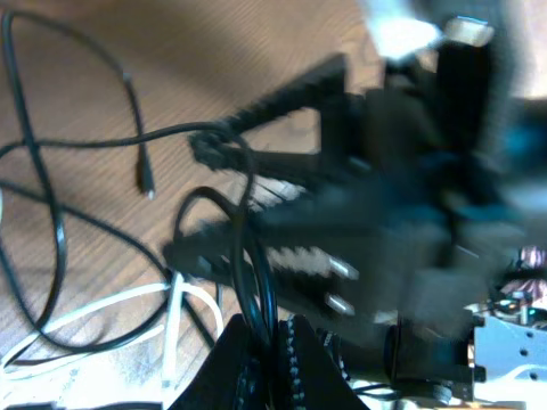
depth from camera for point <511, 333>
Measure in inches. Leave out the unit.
12.8
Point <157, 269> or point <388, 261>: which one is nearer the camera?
point <388, 261>
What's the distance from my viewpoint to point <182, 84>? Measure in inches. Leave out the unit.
13.5
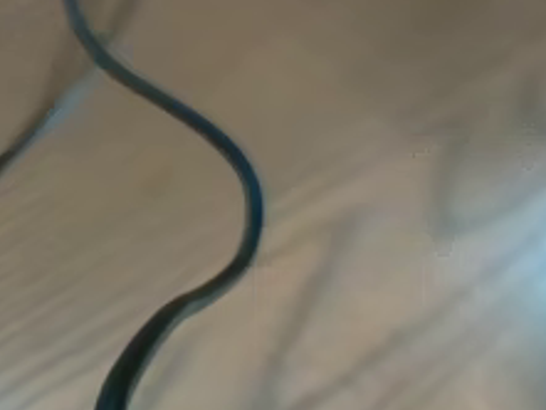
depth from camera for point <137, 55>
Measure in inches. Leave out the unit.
13.0
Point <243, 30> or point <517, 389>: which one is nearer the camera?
point <243, 30>
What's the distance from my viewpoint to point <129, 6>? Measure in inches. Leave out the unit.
13.1
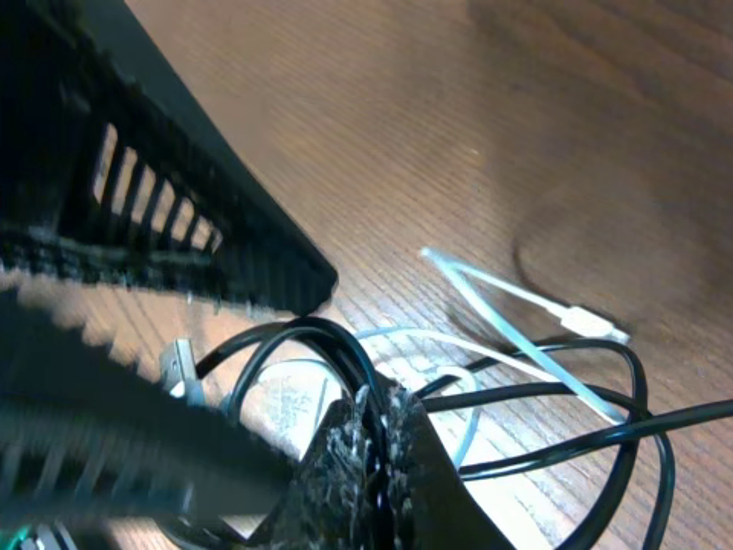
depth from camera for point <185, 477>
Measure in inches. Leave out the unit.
3.0
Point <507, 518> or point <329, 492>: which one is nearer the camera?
point <329, 492>
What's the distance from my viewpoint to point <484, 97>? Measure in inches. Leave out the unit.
9.5
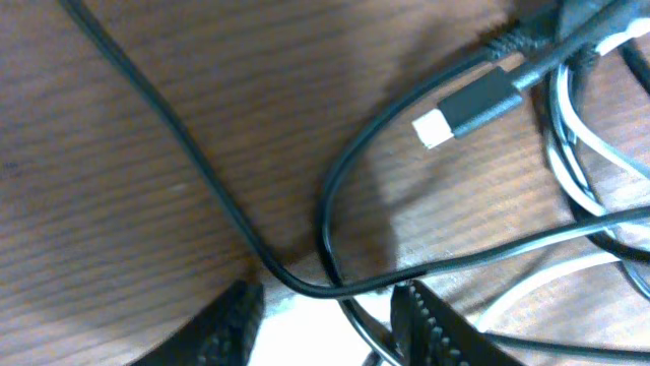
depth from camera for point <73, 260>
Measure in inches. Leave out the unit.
3.4
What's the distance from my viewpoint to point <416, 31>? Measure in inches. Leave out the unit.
3.5
